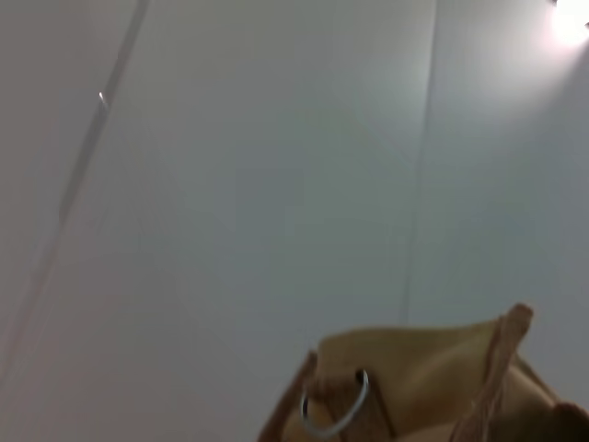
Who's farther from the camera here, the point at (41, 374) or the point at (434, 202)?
the point at (434, 202)
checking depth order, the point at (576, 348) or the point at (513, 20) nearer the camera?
the point at (576, 348)
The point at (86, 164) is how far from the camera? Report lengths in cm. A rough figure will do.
45 cm
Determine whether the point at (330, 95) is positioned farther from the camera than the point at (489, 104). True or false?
false
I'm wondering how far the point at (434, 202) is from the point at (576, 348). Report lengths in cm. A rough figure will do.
26 cm
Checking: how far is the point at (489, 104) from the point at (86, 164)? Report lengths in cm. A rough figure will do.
56 cm
